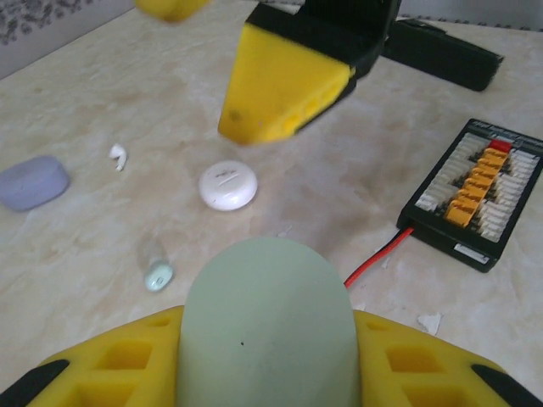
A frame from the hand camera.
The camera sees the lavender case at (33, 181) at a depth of 29 cm.
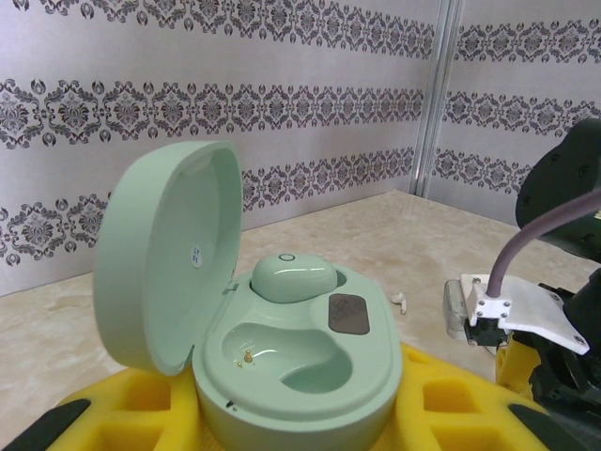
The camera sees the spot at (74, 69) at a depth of 40 cm.
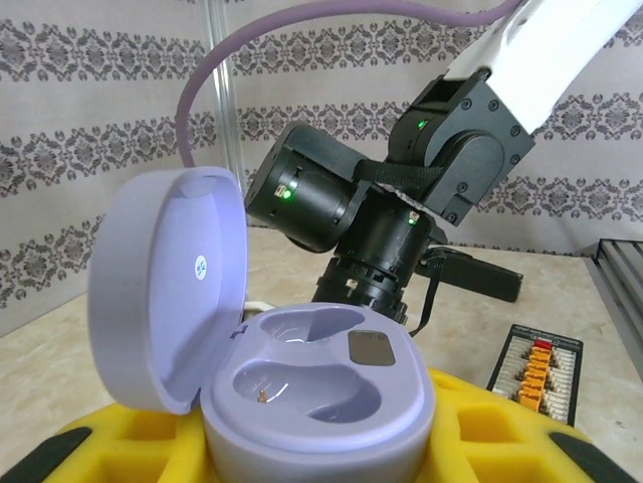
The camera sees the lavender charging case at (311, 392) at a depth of 7 cm.
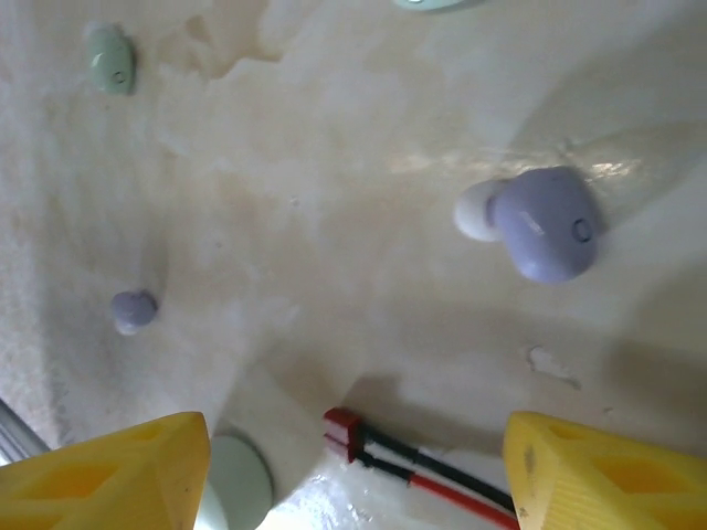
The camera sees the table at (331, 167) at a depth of 12 cm.
